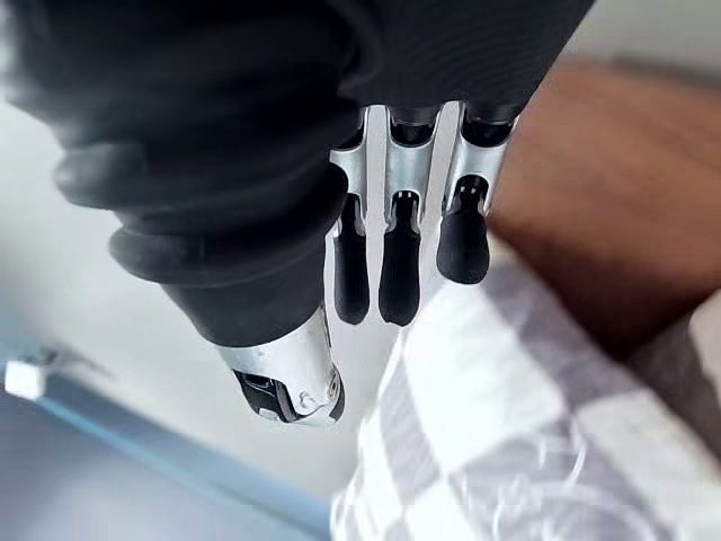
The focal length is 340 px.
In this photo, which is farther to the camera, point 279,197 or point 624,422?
point 624,422

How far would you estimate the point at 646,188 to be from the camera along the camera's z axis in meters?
0.271

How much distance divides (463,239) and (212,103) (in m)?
0.100

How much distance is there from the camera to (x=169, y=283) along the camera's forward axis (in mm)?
61

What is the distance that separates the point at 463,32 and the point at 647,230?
0.314 m

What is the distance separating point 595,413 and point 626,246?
14.7cm

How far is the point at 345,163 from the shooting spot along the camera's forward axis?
0.429 feet

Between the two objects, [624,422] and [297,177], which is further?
[624,422]

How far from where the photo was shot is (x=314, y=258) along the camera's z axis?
0.251ft

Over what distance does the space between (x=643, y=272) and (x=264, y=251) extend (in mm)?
359

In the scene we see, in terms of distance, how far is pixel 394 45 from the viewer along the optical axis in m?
0.062

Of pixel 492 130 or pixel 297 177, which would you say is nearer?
pixel 297 177

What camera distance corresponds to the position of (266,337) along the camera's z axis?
78mm

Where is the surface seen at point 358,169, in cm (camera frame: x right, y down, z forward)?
(0.3, -4.6, 13.7)

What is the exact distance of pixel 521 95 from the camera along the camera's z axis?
0.081 metres

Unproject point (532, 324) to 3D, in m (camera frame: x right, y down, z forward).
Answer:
(0.164, 0.037, 0.309)

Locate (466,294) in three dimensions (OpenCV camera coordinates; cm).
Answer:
(12.0, 1.1, 35.4)

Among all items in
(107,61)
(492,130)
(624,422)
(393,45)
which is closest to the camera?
(107,61)

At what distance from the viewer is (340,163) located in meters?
0.130

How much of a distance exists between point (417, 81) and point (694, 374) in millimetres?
332

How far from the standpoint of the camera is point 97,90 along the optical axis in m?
0.044

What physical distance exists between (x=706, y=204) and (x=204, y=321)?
36.4 centimetres

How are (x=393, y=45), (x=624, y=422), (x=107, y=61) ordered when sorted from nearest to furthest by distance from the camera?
(x=107, y=61), (x=393, y=45), (x=624, y=422)
